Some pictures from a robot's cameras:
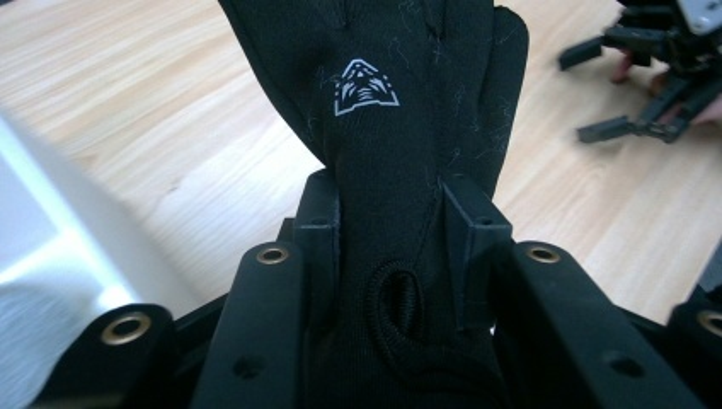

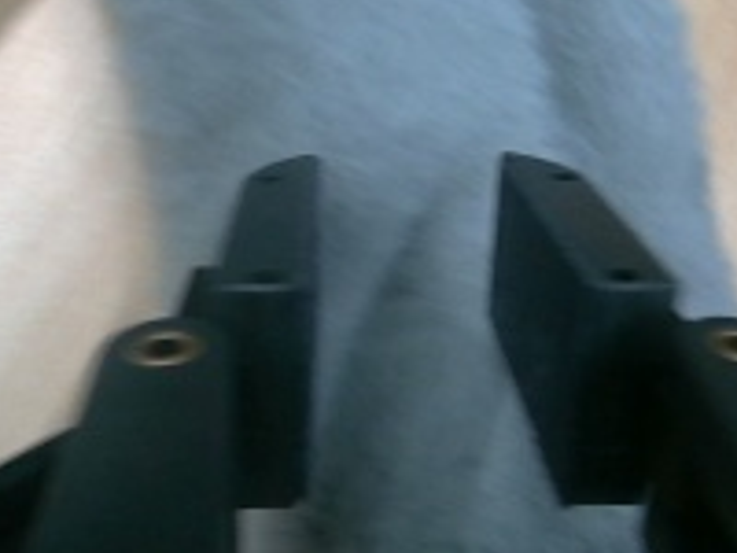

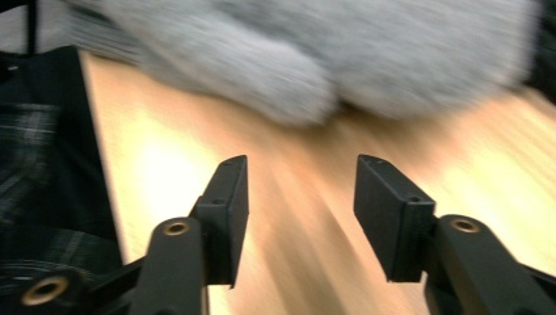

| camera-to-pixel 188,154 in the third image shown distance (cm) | 14 |
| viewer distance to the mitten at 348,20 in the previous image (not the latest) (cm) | 14 |
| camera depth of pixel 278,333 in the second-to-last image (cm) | 8 |
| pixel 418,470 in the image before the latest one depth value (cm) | 11 |
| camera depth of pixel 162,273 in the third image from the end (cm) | 23 |
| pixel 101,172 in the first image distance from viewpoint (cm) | 29 |
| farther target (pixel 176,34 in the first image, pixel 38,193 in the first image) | pixel 176,34 in the first image |
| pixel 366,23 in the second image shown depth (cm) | 15 |
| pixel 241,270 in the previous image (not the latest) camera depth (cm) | 8 |
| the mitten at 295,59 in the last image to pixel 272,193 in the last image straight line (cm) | 6 |
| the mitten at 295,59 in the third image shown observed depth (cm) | 12 |
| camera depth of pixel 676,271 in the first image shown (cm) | 32 |
